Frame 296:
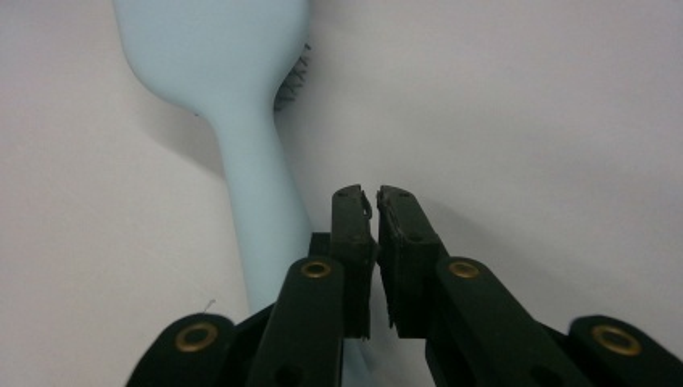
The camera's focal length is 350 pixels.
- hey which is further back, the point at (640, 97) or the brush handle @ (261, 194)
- The point at (640, 97)
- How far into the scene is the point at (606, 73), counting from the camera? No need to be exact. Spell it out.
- Fourteen centimetres
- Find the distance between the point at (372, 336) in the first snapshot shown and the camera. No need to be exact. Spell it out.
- Twelve centimetres
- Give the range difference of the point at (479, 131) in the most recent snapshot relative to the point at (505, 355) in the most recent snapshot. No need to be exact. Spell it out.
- Nine centimetres
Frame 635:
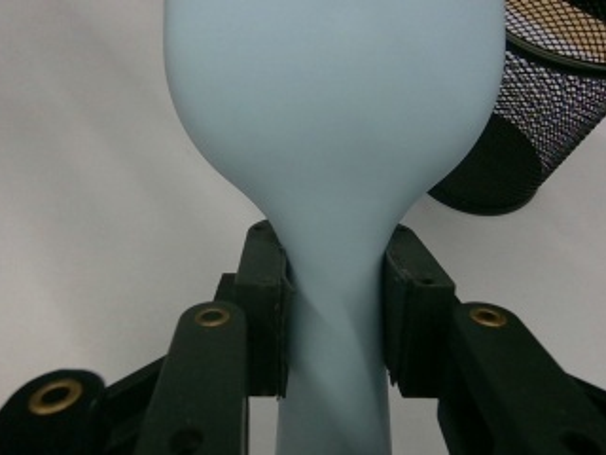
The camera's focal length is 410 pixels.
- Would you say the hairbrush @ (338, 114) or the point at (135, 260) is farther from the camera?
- The point at (135, 260)
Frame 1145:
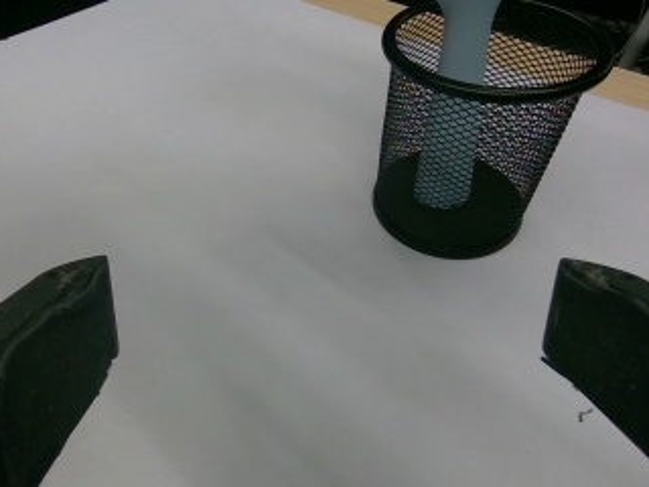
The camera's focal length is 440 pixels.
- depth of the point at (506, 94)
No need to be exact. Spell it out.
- Sixteen centimetres
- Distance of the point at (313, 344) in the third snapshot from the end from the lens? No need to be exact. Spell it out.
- Five centimetres
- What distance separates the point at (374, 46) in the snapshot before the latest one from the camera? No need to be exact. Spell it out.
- Six centimetres
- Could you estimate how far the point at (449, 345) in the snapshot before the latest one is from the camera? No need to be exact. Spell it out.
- Seven centimetres
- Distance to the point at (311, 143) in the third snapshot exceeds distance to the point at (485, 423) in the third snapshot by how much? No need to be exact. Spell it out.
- Twelve centimetres
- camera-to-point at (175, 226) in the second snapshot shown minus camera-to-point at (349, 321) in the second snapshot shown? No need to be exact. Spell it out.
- Thirteen centimetres
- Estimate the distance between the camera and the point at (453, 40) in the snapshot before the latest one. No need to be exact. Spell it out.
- Seven centimetres
